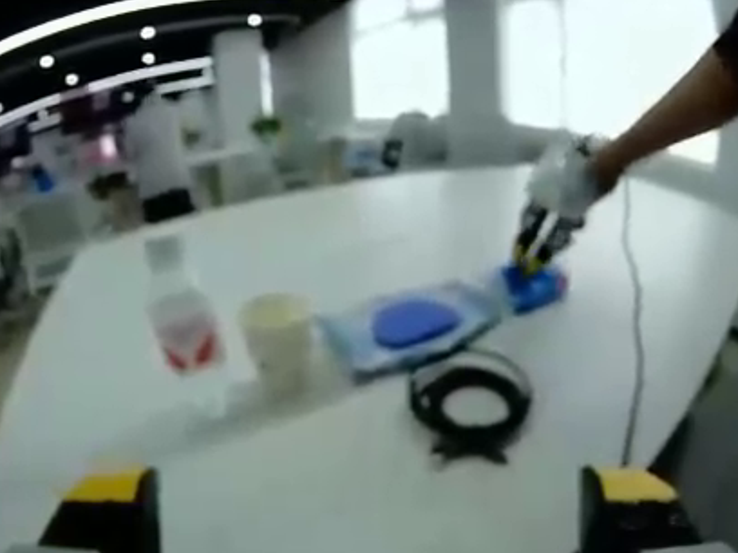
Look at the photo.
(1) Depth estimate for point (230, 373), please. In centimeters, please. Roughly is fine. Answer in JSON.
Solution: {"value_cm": 39}
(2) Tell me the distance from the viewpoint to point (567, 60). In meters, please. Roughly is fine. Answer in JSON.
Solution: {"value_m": 2.19}
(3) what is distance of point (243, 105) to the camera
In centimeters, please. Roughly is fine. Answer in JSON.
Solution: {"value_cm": 519}
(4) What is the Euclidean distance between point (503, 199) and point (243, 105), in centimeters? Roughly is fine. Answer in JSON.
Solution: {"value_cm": 528}
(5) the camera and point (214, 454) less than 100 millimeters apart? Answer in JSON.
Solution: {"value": false}
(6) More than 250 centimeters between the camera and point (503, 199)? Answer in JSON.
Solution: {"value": false}
